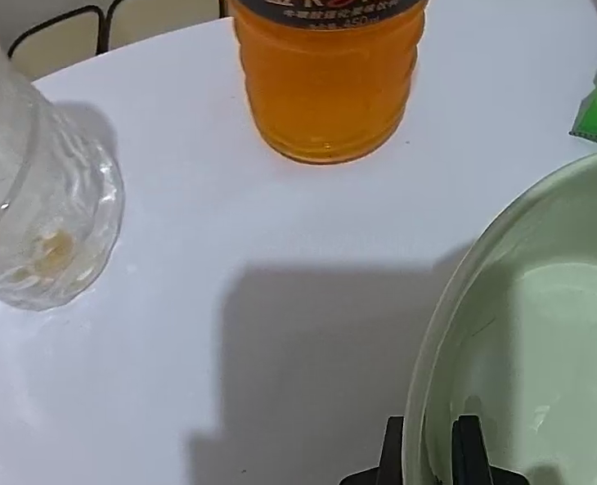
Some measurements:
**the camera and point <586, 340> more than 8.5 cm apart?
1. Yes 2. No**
1

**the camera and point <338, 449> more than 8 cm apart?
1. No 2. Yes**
2

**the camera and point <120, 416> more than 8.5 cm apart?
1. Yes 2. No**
1

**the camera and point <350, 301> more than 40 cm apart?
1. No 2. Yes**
1

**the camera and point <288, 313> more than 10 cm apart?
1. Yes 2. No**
1

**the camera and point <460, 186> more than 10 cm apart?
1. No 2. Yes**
2

